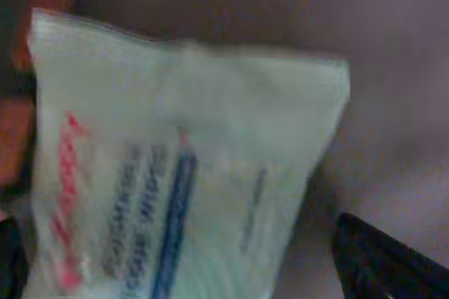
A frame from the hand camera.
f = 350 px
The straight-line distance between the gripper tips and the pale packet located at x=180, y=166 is 0.025 m.
